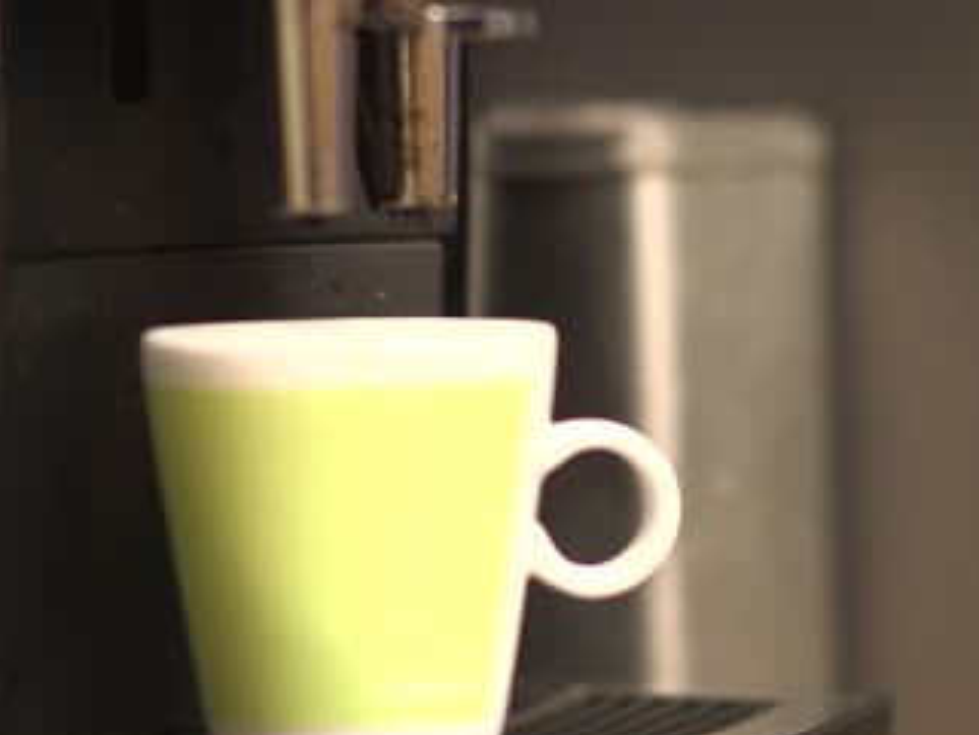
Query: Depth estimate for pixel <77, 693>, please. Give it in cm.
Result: 81.7 cm
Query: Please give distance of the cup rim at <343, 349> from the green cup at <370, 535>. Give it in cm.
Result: 3.4 cm
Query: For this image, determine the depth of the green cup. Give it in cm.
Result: 76.7 cm
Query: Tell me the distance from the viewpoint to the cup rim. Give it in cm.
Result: 76.4 cm
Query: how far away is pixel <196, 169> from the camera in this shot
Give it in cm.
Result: 84.1 cm
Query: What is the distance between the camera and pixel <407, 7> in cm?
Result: 78.8 cm
